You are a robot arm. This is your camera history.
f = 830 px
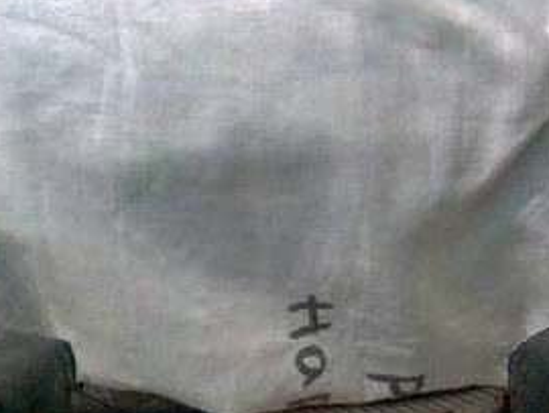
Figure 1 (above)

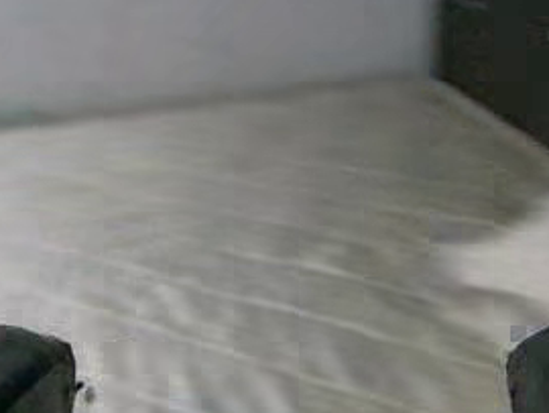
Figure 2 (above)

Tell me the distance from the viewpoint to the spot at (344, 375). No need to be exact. 0.75 m
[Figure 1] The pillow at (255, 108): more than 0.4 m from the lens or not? no
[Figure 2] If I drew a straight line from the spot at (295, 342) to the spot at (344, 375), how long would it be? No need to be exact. 0.07 m
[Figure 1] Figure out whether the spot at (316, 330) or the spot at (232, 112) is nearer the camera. the spot at (232, 112)
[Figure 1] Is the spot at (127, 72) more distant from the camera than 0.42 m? no
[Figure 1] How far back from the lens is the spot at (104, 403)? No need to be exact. 0.35 m
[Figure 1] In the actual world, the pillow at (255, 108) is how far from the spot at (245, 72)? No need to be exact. 0.01 m
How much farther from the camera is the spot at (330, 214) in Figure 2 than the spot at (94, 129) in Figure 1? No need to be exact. 0.79 m
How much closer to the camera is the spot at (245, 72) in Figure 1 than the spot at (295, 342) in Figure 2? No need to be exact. 0.54 m
